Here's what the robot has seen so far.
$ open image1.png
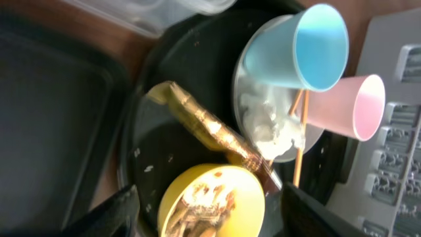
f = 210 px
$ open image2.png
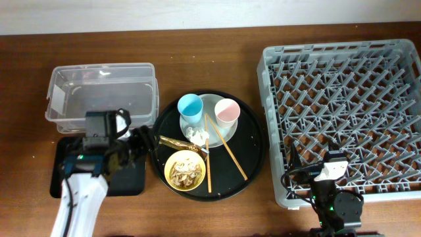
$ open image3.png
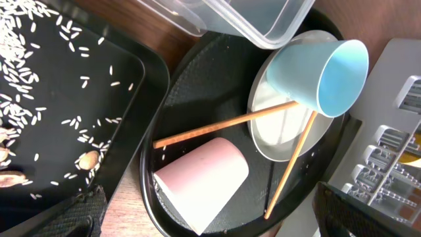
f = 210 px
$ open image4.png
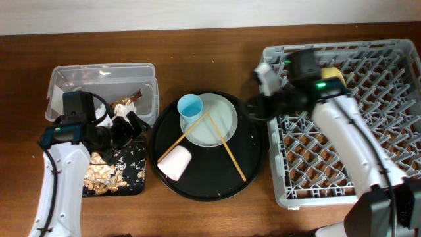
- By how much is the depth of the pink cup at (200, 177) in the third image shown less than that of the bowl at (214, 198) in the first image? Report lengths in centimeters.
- 3.8 centimetres
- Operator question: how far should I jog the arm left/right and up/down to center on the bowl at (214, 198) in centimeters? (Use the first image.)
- 0.4 centimetres right, 11.6 centimetres down
